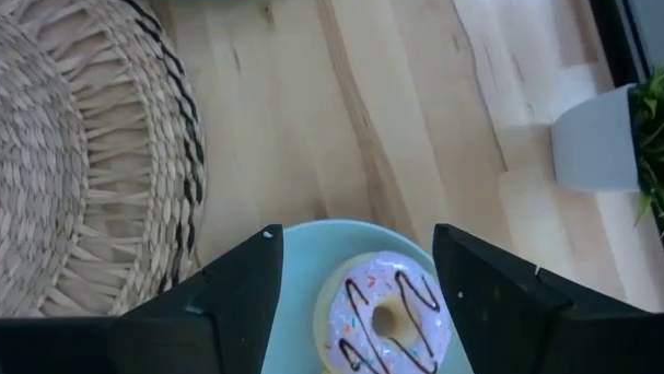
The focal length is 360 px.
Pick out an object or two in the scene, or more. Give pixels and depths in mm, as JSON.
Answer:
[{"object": "light-blue plate", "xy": [302, 266], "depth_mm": 225}]

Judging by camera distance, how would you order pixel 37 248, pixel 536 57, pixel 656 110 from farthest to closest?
pixel 536 57 > pixel 656 110 > pixel 37 248

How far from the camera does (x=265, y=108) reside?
0.771 feet

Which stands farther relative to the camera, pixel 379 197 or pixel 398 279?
pixel 379 197

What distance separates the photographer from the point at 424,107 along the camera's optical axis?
0.262m

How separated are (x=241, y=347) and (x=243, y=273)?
0.56 inches

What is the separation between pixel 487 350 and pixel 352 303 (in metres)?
0.125

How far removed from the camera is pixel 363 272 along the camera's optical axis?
20.8 centimetres

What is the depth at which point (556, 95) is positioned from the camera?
289 millimetres

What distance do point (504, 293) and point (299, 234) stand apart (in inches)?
6.11

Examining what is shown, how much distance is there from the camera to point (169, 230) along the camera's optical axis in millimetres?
213

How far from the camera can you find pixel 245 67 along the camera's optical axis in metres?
0.235

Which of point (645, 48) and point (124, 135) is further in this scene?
point (645, 48)

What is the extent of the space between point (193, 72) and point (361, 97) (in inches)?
4.44

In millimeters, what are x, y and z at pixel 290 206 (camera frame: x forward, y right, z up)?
(233, -27, -12)

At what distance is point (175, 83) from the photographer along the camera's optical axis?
0.221m

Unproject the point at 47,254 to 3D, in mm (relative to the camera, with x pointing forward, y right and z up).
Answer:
(197, -158, -38)

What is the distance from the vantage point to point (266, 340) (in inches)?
3.50
